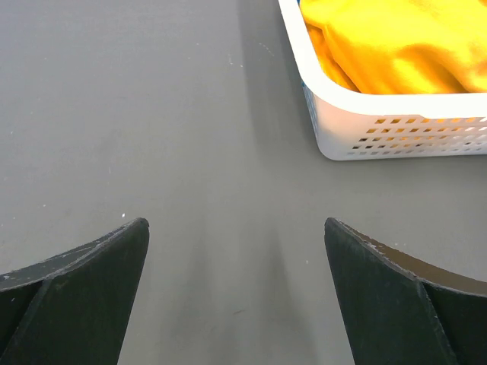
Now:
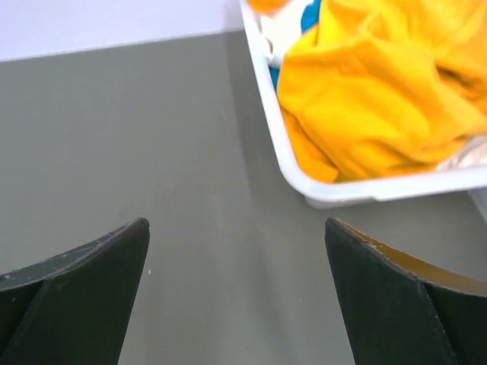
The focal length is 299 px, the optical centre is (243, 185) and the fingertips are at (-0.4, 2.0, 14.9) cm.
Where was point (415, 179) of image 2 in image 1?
[475, 98]
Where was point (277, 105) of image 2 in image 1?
[300, 15]
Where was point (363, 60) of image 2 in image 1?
out of view
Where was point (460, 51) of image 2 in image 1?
out of view
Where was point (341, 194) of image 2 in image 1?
[380, 106]
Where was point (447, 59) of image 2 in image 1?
out of view
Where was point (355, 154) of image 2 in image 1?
[394, 73]
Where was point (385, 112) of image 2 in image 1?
[439, 10]
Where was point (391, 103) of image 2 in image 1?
out of view
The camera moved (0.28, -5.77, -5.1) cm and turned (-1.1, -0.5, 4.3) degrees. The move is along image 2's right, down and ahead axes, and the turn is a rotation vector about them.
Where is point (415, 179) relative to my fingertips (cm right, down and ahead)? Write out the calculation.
Match in image 1: (475, 98)
Lens distortion: small
Corrected for the turn = (475, 98) rotated by (1.1, 0.5, -4.3) degrees = (473, 74)
Shift in y = 74 − 179 = -105 px
Pixels from centre = 74 − 185 = -111 px
Depth = (focal length × move down − pixels from centre × move ahead) ÷ shift = (299 × (-5.77) − (-111) × (-5.1)) ÷ (-105) = (-1725.23 − 566.1) ÷ (-105) = -2291.33 ÷ (-105) = 21.8 cm
Right of the camera ≈ 12.7 cm
Down from the camera ≈ -0.4 cm
Offset = (right, down, depth) − fingertips = (12.7, -0.4, 21.8) − (-0.4, 2.0, 14.9) = (13.1, -2.4, 6.9) cm
Between the fingers? no
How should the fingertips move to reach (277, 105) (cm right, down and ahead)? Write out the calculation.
Match in image 1: (300, 15)
Lens distortion: small
Corrected for the turn = (300, 15) rotated by (1.1, 0.5, -4.3) degrees = (290, 3)
Shift in y = 3 − 105 = -102 px
Pixels from centre = 3 − 185 = -182 px
Depth = (focal length × move down − pixels from centre × move ahead) ÷ shift = (299 × (-5.77) − (-182) × (-5.1)) ÷ (-102) = (-1725.23 − 928.2) ÷ (-102) = -2653.43 ÷ (-102) = 26.0 cm
Right of the camera = (x − centre x) × depth ÷ focal length = (277 − 243) × 26.0 ÷ 299 = 3.0 cm
Down from the camera = (y − centre y) × depth ÷ focal length = (105 − 185) × 26.0 ÷ 299 = -7.0 cm
Offset = (right, down, depth) − fingertips = (3.0, -7.0, 26.0) − (-0.4, 2.0, 14.9) = (3.4, -9.0, 11.1) cm
Between the fingers? no
